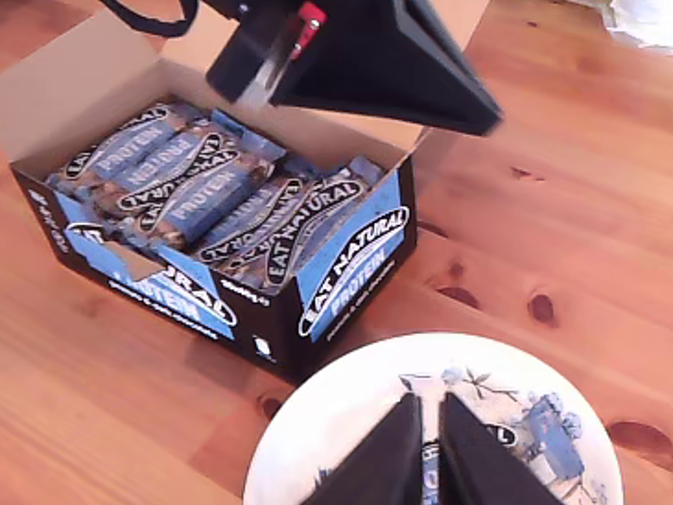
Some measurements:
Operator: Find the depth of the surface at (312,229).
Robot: Roughly 52.5 cm.
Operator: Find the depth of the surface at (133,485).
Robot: Roughly 50.0 cm.
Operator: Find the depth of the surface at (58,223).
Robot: Roughly 58.9 cm.
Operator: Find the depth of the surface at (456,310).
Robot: Roughly 55.6 cm.
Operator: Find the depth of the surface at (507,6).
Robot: Roughly 81.6 cm.
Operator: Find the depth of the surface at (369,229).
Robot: Roughly 52.7 cm.
